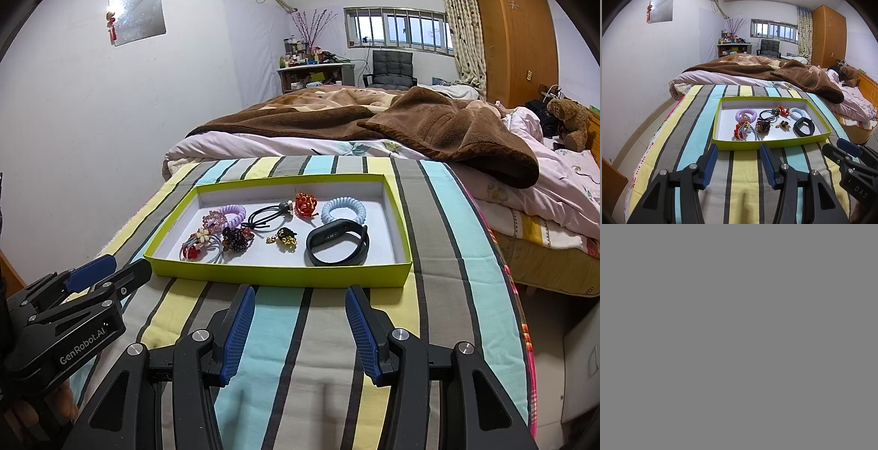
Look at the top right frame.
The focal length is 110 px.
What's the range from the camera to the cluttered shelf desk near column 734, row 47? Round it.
213 cm
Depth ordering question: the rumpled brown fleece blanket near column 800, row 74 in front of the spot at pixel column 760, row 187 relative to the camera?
No
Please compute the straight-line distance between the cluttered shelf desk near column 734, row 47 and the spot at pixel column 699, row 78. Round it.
213 cm
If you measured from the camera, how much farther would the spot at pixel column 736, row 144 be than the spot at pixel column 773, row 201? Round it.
6 cm
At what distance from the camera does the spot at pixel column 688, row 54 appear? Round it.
129 cm
